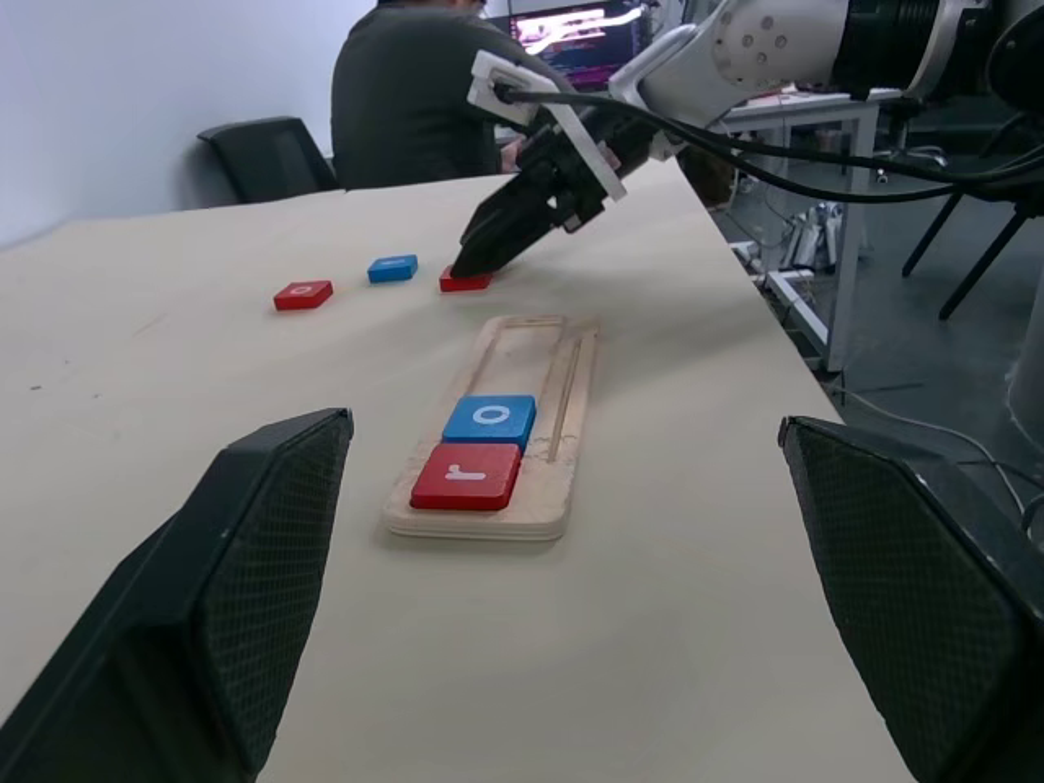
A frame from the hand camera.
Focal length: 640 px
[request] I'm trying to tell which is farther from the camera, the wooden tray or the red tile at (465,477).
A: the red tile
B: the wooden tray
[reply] B
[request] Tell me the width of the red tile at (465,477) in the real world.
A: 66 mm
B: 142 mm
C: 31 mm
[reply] C
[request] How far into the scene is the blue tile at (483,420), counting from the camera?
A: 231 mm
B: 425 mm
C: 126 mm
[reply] A
